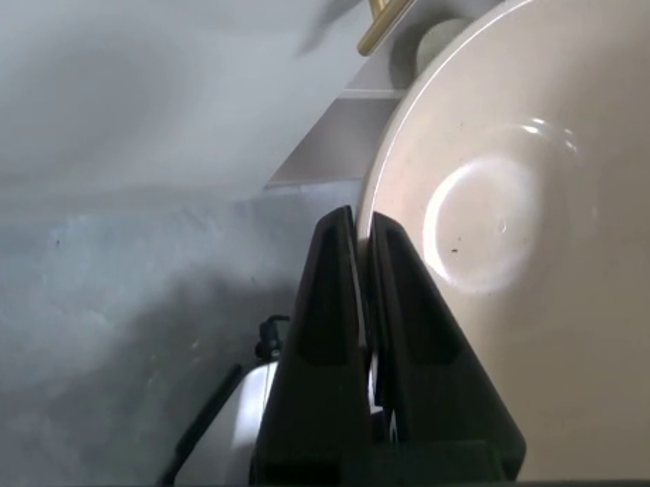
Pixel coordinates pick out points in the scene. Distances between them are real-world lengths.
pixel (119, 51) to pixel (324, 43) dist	14.1 centimetres
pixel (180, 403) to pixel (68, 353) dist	18.4 centimetres
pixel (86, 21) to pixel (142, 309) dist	54.3 centimetres
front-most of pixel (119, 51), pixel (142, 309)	pixel (119, 51)
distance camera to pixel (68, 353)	67.6 centimetres
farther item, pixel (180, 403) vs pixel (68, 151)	pixel (180, 403)
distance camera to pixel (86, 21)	26.3 centimetres
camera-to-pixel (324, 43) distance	33.8 centimetres
